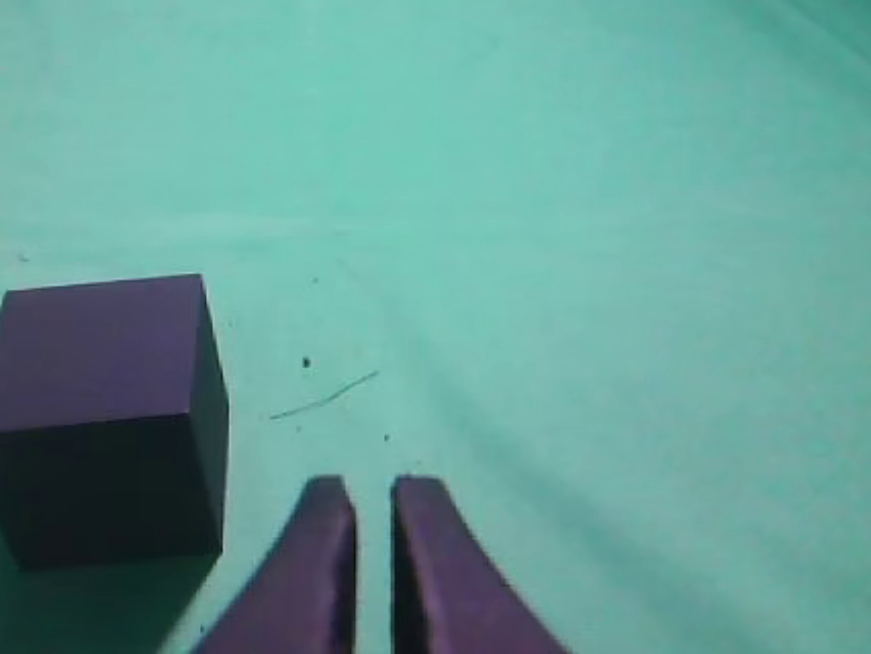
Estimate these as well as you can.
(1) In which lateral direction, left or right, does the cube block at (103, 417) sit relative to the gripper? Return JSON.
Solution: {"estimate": "left"}
